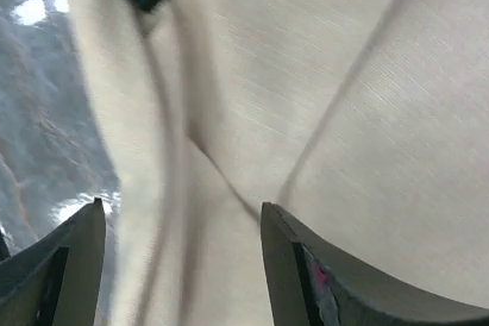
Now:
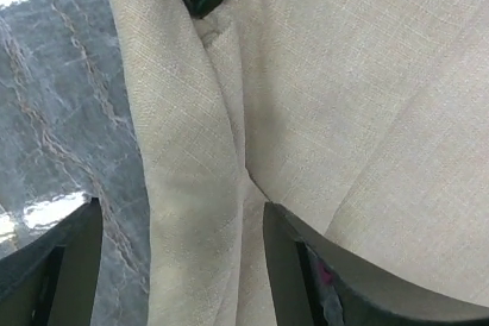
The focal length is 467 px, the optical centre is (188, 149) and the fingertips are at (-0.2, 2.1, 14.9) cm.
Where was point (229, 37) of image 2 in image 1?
[168, 28]
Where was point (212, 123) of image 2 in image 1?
[146, 103]
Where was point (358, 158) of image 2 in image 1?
[301, 136]
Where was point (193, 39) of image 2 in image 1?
[130, 32]
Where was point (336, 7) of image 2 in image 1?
out of view
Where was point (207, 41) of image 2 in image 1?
[148, 33]
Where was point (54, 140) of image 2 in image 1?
[46, 118]
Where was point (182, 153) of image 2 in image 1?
[123, 129]
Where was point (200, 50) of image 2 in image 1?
[137, 41]
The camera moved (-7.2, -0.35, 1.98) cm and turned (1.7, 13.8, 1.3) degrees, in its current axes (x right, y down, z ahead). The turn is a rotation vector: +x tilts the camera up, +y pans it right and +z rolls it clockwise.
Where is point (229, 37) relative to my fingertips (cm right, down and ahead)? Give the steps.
Same point in image 1: (168, 28)
Lens distortion: small
Corrected for the turn = (168, 28) rotated by (-1.7, -13.8, -1.3) degrees = (50, 40)
Shift in x = 50 - 229 = -179 px
Pixels from centre = 50 - 188 = -138 px
Depth = (focal length * move right - pixels from centre * move ahead) / shift = (467 * (-7.2) - (-138) * 1.98) / (-179) = (-3362.4 - (-273.24)) / (-179) = -3089.16 / (-179) = 17.3 cm
Right of the camera = (x - centre x) * depth / focal length = (229 - 188) * 17.3 / 467 = 1.5 cm
Down from the camera = (y - centre y) * depth / focal length = (37 - 149) * 17.3 / 467 = -4.1 cm
From the fingertips = (right, down, depth) - fingertips = (1.5, -4.1, 17.3) - (-0.2, 2.1, 14.9) = (1.7, -6.2, 2.4) cm
Between the fingers? no
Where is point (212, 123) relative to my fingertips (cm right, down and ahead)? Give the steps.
Same point in image 1: (146, 103)
Lens distortion: small
Corrected for the turn = (146, 103) rotated by (-1.7, -13.8, -1.3) degrees = (27, 117)
Shift in x = 27 - 212 = -185 px
Pixels from centre = 27 - 188 = -161 px
Depth = (focal length * move right - pixels from centre * move ahead) / shift = (467 * (-7.2) - (-161) * 1.98) / (-185) = (-3362.4 - (-318.78)) / (-185) = -3043.62 / (-185) = 16.5 cm
Right of the camera = (x - centre x) * depth / focal length = (212 - 188) * 16.5 / 467 = 0.8 cm
Down from the camera = (y - centre y) * depth / focal length = (123 - 149) * 16.5 / 467 = -0.9 cm
From the fingertips = (right, down, depth) - fingertips = (0.8, -0.9, 16.5) - (-0.2, 2.1, 14.9) = (1.0, -3.0, 1.6) cm
Between the fingers? no
